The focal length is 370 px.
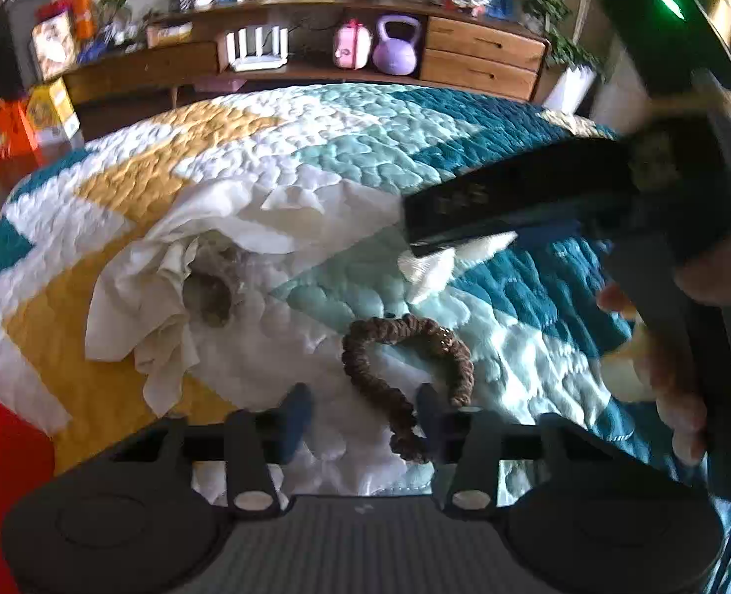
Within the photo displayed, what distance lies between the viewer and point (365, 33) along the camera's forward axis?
4.032ft

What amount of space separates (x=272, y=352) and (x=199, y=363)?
3.9 centimetres

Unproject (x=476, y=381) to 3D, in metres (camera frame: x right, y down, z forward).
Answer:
(0.056, 0.043, 0.179)

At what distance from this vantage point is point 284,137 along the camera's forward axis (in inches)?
12.39

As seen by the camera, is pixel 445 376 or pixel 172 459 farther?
pixel 445 376

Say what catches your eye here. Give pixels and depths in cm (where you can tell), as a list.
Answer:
- quilt (357, 137): 32.3 cm
- crumpled white cloth (168, 270): 16.1 cm
- red box (0, 478)
- brown scrunchie (406, 364): 18.2 cm
- sock (430, 270)

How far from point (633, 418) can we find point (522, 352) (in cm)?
8.5

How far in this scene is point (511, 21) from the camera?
1.278m

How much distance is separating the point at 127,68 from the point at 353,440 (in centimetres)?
185.8

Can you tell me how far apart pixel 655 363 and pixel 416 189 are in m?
0.217

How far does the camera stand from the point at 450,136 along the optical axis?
0.344 meters

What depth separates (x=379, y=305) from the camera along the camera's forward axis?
0.205 meters

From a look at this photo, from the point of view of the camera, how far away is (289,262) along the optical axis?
219mm

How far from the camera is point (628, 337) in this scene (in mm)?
202

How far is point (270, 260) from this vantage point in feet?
0.720

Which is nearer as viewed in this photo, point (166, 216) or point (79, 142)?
point (166, 216)

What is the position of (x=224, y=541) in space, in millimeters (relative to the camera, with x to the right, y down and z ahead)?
(-23, 40, 48)

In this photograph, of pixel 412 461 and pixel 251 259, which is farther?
pixel 251 259
